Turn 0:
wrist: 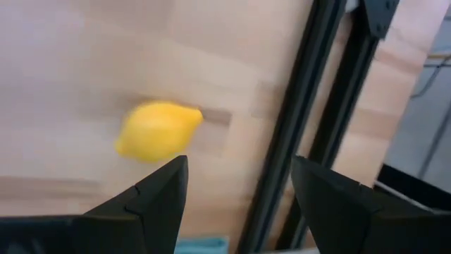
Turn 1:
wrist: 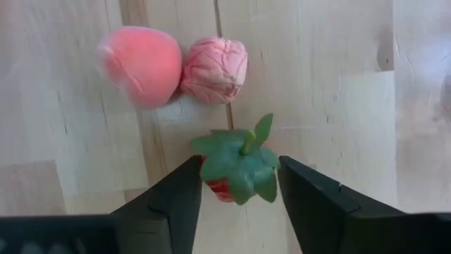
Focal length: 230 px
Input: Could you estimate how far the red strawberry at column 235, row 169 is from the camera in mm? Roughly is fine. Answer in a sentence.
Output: It's 99 millimeters away.
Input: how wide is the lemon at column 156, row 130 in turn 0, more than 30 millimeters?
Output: yes
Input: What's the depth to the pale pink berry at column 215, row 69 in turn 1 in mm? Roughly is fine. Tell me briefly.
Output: Maybe 88 millimeters.
